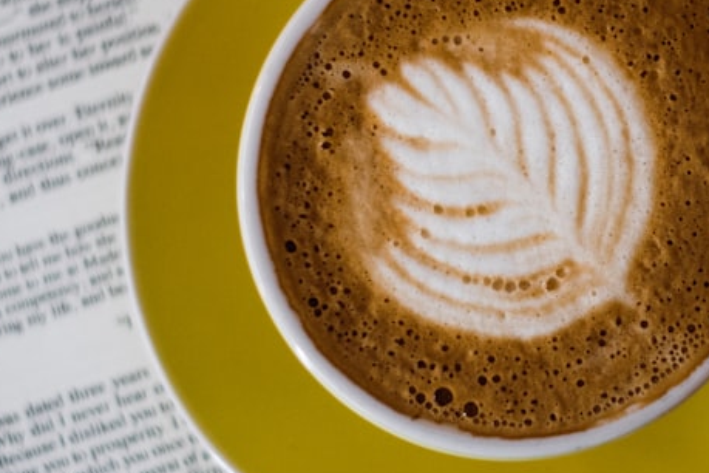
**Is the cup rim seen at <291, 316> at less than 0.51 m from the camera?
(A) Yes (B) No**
A

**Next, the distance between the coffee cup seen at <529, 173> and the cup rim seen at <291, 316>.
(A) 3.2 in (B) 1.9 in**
B

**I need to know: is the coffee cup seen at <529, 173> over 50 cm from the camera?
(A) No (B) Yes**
A

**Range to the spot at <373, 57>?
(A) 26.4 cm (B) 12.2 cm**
A

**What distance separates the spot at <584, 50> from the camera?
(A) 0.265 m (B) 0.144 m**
A

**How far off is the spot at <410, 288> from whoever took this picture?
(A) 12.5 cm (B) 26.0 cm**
B

